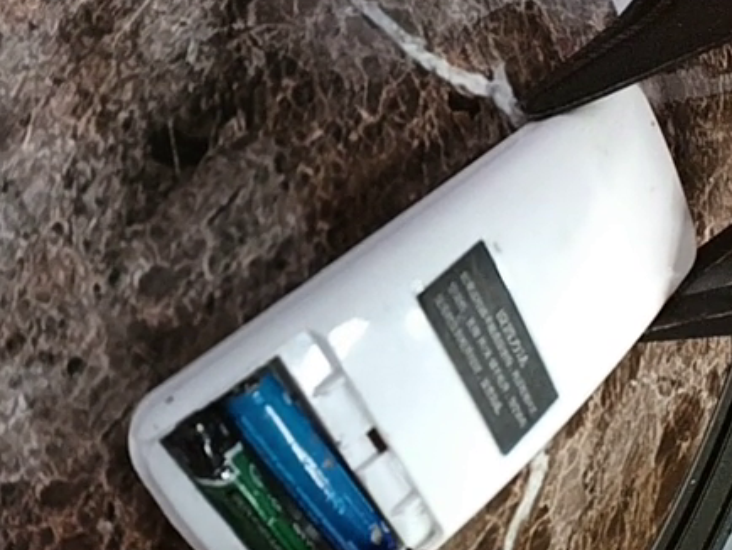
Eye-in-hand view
sensor-to-surface at x=247, y=409 distance (centimeters): 8.3
the surface at x=309, y=63 vs the surface at x=206, y=449 closest: surface at x=206, y=449
depth excess of the surface at x=584, y=417 over the surface at x=260, y=333 (centimeters): 5.3
the surface at x=355, y=431 distance from viewpoint (centimeters): 8.9
